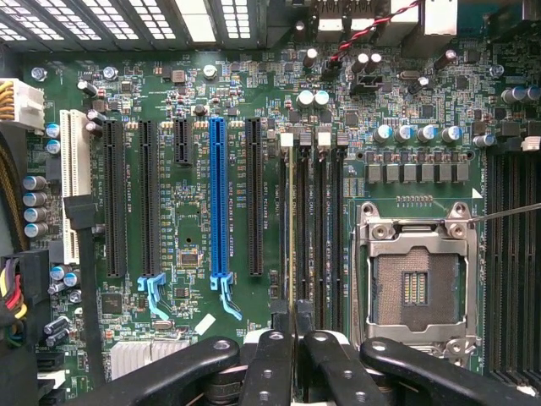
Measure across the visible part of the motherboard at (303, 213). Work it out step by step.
Actual size: about 26.9 cm
Edges: (35, 227), (485, 205)
Size in the image = sqrt((485 - 35)^2 + (227 - 205)^2) = 451 px
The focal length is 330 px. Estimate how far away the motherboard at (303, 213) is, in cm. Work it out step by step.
Depth = focal length * actual size / size in the image = 330 * 26.9 / 451 = 19.7 cm
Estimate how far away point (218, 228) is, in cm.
19.2
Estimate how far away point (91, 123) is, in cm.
18.6
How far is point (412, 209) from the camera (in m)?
0.201
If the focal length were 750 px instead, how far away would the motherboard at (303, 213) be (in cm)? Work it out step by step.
Depth = focal length * actual size / size in the image = 750 * 26.9 / 451 = 44.7 cm
